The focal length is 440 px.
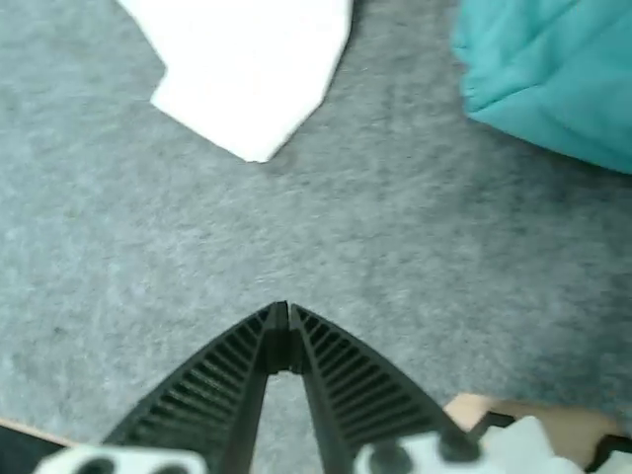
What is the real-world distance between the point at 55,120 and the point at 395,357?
0.897 feet

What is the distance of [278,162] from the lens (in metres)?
0.260

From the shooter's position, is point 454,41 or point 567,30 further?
point 454,41

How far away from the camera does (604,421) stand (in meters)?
0.214

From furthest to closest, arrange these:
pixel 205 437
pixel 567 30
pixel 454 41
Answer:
pixel 454 41 > pixel 567 30 > pixel 205 437

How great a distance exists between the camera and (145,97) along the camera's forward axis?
0.937ft

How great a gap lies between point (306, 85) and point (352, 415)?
0.655 ft

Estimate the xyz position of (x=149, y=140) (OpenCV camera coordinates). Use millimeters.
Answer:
(-105, -62, 286)

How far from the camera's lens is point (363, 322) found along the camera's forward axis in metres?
0.248

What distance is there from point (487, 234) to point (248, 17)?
0.566ft

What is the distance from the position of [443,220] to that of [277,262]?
96 millimetres

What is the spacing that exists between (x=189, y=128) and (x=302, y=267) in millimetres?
112

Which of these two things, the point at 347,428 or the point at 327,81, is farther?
the point at 327,81

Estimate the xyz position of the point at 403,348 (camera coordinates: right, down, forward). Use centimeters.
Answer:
(4.8, 5.9, 24.1)

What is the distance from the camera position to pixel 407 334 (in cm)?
24.0

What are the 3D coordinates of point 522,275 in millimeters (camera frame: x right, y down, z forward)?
(104, 18, 223)

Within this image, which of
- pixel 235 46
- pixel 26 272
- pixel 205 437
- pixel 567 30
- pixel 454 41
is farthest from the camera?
pixel 26 272

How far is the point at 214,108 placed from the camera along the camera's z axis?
26.2cm

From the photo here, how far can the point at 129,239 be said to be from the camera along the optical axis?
0.960ft

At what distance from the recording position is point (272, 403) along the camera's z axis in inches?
10.46

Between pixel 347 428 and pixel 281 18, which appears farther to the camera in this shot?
pixel 281 18

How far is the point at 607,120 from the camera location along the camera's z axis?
0.197 m

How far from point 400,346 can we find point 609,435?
106 mm
